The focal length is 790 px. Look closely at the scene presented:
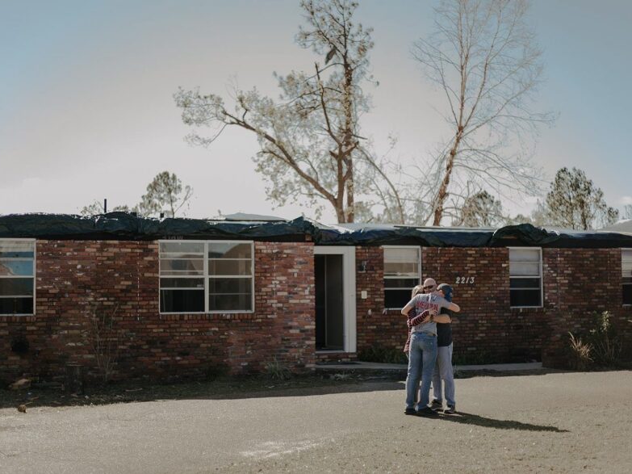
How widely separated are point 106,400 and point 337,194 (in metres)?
21.6

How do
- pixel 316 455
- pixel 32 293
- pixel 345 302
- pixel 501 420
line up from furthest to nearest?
pixel 345 302
pixel 32 293
pixel 501 420
pixel 316 455

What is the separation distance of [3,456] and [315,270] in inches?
483

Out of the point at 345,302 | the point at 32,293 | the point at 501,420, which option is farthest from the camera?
the point at 345,302

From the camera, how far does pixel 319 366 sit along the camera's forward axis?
671 inches

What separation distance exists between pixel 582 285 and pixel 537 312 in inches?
53.0

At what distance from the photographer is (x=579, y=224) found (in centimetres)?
4431

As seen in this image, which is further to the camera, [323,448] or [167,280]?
[167,280]

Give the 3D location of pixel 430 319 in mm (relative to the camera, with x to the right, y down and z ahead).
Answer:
(1580, 1135, 10905)

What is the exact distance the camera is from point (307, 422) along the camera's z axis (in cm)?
1027

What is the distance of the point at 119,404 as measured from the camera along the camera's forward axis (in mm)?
12252

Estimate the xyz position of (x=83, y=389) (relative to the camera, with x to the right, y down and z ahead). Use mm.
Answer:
(-4053, 2660, 13791)

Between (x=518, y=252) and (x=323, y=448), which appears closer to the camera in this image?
(x=323, y=448)

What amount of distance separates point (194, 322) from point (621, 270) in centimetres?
1138

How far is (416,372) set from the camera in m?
10.9

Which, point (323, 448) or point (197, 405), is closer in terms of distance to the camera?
point (323, 448)

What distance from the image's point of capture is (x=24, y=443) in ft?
29.8

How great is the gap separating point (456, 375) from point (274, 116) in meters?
19.8

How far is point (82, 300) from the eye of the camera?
14885 mm

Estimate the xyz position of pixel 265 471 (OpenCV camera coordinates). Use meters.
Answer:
(-0.48, 2.25, 7.58)

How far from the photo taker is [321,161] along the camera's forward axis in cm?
3397

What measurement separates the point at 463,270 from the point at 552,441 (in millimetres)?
10275

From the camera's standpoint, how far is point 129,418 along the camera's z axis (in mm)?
10829
